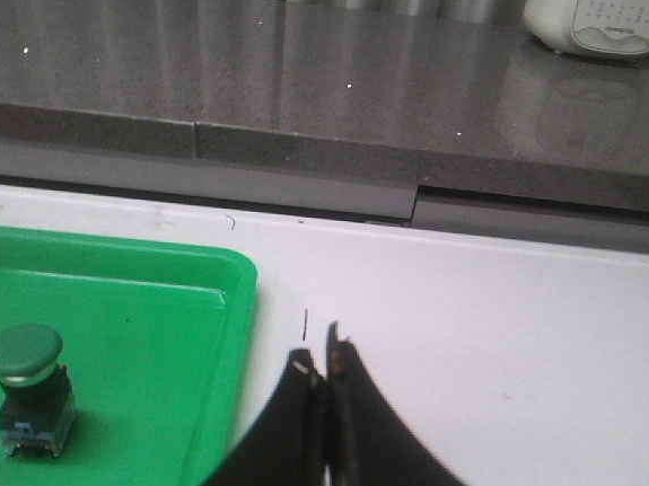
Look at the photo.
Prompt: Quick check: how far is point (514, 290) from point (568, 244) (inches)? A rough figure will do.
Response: 5 inches.

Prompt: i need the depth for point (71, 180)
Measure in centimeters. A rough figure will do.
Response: 58 centimeters.

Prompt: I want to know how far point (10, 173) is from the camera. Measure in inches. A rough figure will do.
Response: 23 inches.

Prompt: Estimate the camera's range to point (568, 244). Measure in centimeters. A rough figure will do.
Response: 60 centimeters.

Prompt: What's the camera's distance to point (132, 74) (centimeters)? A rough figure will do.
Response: 61 centimeters.

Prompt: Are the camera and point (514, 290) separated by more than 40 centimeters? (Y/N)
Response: Y.

